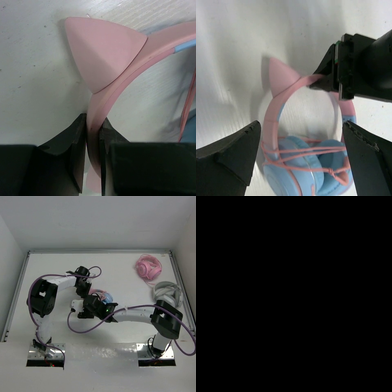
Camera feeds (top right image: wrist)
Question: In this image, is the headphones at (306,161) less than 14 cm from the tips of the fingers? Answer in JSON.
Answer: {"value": true}

